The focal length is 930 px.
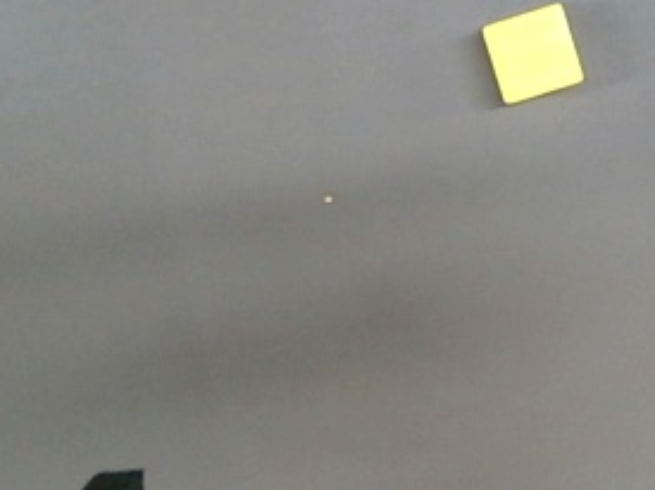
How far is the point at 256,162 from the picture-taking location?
622 millimetres

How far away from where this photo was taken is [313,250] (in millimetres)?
629

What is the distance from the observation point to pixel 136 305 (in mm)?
662

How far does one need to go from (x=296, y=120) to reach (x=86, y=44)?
0.146m

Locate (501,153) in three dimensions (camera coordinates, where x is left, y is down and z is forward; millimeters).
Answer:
(-113, -59, 589)

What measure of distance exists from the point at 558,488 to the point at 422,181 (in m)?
0.232

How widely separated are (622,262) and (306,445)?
251 millimetres

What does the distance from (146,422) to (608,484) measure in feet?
1.054

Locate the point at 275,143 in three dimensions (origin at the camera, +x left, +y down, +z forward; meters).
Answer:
(0.033, -0.067, 0.617)

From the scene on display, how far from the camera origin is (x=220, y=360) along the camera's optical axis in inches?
25.96

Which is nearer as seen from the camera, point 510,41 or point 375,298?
point 510,41

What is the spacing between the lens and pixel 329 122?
0.606 m

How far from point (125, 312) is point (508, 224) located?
0.879ft

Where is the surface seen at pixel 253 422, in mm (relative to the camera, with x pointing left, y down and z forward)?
(48, 120, 666)

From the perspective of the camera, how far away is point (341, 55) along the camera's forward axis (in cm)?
59.5

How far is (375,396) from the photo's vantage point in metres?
0.644

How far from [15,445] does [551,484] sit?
0.375 metres

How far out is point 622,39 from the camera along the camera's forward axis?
55.6 centimetres

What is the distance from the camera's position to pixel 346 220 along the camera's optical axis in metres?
0.619
